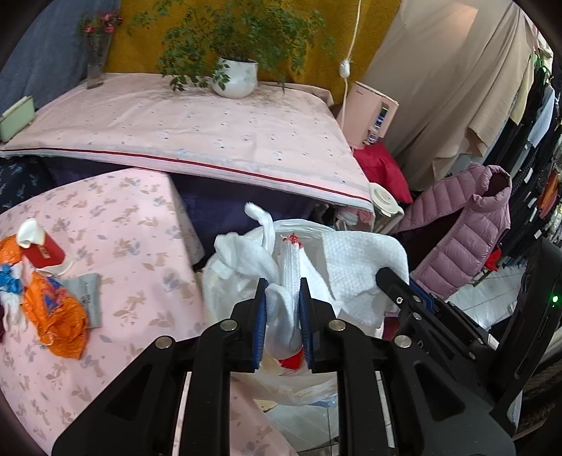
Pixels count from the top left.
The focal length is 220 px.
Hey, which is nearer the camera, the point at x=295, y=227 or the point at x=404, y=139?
point at x=295, y=227
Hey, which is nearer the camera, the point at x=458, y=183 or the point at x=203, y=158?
point at x=203, y=158
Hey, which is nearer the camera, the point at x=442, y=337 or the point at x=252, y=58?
point at x=442, y=337
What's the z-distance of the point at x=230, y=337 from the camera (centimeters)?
7.2
